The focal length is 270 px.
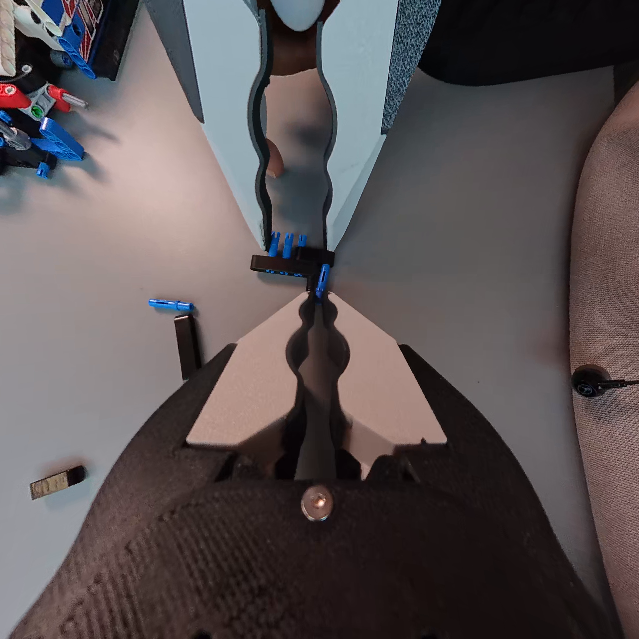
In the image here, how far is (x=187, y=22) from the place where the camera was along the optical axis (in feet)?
0.297

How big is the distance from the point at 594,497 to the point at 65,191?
0.342 meters

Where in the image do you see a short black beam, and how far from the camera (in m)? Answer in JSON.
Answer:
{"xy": [186, 342], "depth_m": 0.146}

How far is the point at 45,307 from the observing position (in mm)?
156

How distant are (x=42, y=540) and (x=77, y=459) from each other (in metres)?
0.039

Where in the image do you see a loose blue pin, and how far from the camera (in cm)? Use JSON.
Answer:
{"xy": [169, 304], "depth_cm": 15.1}

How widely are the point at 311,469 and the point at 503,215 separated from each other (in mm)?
185

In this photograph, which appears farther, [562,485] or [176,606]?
[562,485]

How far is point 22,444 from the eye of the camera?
0.467 ft

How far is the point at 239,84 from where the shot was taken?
0.101 meters

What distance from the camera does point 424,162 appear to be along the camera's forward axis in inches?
6.75

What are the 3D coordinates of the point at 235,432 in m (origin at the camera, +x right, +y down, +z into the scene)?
(-0.021, 0.028, 0.067)

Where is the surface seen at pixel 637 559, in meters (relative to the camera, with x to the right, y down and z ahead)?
(0.135, 0.102, 0.113)

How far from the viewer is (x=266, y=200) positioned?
135mm

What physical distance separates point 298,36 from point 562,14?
0.175 m

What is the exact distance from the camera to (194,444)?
6.4cm

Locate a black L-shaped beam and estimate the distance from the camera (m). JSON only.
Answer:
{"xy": [276, 263], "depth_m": 0.152}

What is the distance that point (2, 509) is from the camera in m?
0.137

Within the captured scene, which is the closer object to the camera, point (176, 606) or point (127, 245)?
point (176, 606)

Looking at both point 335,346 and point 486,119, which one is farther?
point 486,119
